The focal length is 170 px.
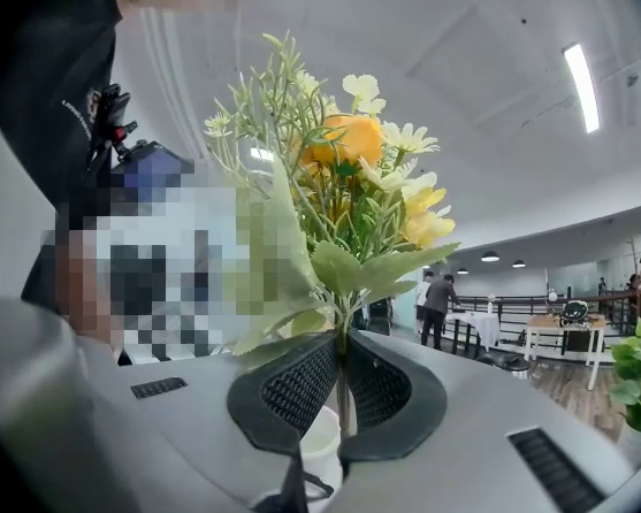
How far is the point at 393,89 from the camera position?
5.366 ft

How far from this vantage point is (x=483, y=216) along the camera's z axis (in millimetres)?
2490

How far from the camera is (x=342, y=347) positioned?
4.01 inches

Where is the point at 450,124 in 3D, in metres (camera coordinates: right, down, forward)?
(1.953, -2.039, 1.821)

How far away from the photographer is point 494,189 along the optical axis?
7.235 ft

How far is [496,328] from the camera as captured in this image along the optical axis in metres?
1.729

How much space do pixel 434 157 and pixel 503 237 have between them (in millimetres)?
1982

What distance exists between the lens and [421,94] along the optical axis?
61.61 inches

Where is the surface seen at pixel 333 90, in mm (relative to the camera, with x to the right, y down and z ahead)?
(107, -2250, 1795)

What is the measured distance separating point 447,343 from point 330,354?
4.146 metres

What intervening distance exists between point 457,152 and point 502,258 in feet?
9.750

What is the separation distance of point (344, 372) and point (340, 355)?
0.012 metres

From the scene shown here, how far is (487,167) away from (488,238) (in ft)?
4.526

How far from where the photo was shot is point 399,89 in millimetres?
1599

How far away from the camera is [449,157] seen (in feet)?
7.918

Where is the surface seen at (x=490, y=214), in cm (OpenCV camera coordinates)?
(320.0, -77.3, 234.5)

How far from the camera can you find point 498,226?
2.192 metres

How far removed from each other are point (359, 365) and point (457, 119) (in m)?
3.293
